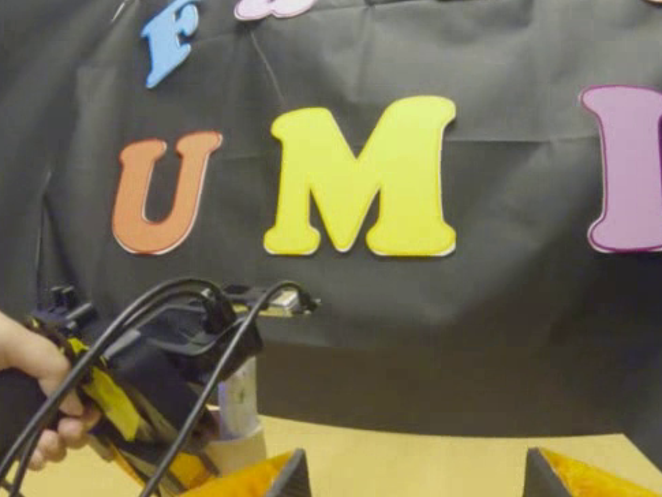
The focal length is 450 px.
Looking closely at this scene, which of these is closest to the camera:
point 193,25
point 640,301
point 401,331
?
point 640,301

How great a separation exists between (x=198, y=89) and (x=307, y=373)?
76.5cm

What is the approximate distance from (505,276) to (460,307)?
9.0 centimetres

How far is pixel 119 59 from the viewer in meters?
1.124

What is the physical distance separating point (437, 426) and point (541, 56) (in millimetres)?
759

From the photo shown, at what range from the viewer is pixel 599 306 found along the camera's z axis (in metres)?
0.564

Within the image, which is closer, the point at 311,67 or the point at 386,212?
the point at 386,212

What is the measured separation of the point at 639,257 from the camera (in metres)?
0.535

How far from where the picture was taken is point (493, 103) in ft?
2.192

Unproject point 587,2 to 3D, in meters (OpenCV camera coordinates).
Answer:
(0.449, -0.544, 0.602)

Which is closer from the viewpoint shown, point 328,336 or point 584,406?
point 584,406

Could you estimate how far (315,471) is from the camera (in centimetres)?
53.9

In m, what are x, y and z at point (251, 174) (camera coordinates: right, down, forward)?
(-0.162, -0.166, 0.860)

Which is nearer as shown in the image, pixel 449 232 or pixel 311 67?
pixel 449 232

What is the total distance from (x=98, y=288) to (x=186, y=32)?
30.98 inches

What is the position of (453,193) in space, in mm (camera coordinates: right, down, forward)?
(194, -102, 679)

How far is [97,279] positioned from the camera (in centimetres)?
99.2

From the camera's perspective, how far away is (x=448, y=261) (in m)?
0.671

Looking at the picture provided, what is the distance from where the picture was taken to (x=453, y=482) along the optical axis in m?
0.479

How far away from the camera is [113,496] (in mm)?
458

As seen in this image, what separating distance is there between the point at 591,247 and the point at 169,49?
1.159m

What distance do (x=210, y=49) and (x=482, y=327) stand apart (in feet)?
3.126

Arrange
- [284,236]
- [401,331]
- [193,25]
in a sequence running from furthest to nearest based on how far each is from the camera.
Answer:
[193,25]
[284,236]
[401,331]
